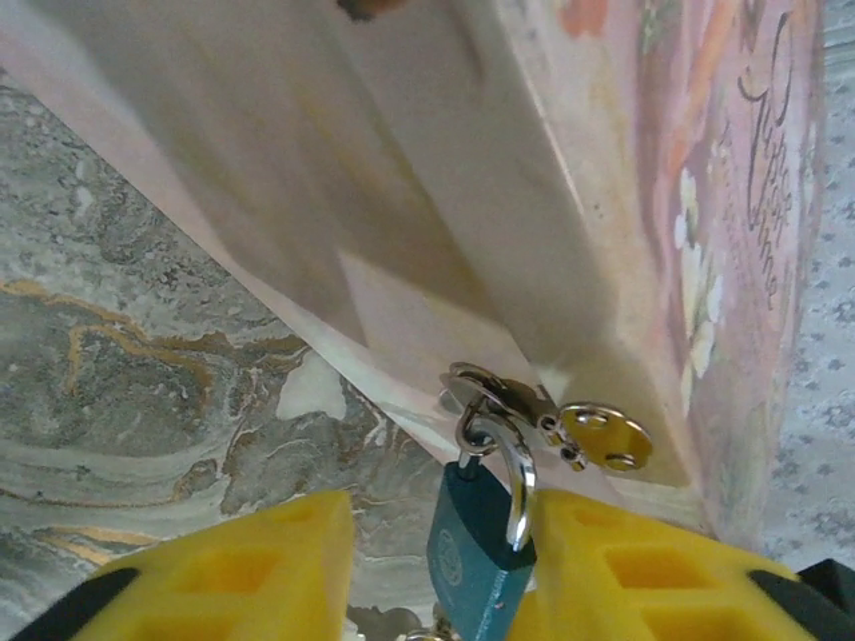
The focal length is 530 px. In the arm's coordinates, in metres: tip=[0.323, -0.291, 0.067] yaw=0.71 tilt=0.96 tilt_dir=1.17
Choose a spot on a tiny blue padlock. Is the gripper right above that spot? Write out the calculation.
Tiny blue padlock: pixel (482, 557)
Going straight down, the gripper lands at: (274, 459)
Gap right in the image ≈ 0.003 m
Gap up in the image ≈ -0.006 m
Image right, in the arm's axes = (cos(yaw), sin(yaw)) = (cos(0.71), sin(0.71)) = (0.758, 0.652)
Image up, in the arm's axes = (-sin(yaw), cos(yaw)) = (-0.652, 0.758)
Move = gap right × image right + gap up × image up = 0.003 × (0.758, 0.652) + (-0.006) × (-0.652, 0.758) = (0.006, -0.003) m
Target = tip + move = (0.323, -0.291) + (0.006, -0.003) = (0.329, -0.294) m
Distance to move = √(0.006² + (-0.003)²) = 0.007 m
Lined up (within 0.02 m)? 0.007 < 0.02, so yes
